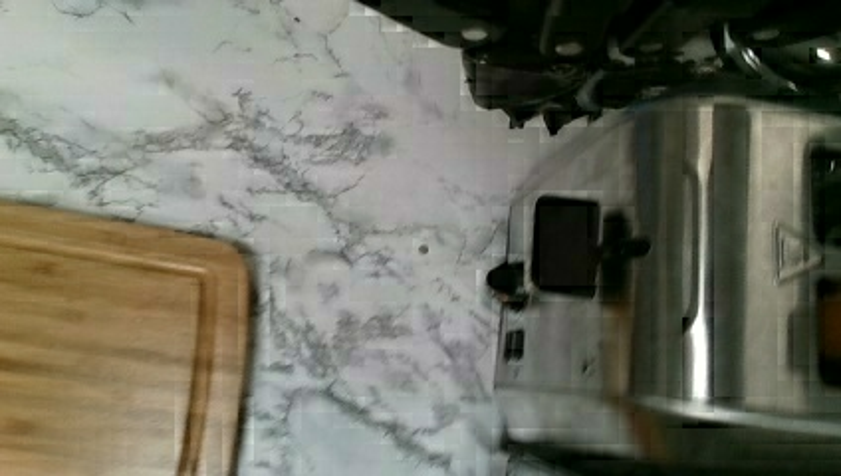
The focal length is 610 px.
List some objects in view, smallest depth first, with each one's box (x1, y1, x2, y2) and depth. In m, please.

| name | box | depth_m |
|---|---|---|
| silver toaster oven | [496, 97, 841, 474] | 0.222 |
| wooden cutting board | [0, 202, 248, 476] | 0.327 |

